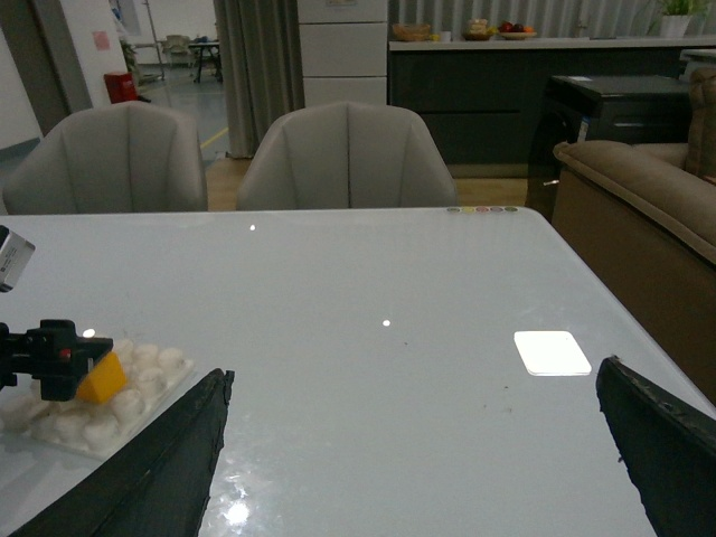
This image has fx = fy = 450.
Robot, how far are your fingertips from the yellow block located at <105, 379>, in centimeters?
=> I'd put it at 38.8 cm.
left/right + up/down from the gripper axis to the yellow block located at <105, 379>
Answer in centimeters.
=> It's 23.8 cm to the left and 21.3 cm down.
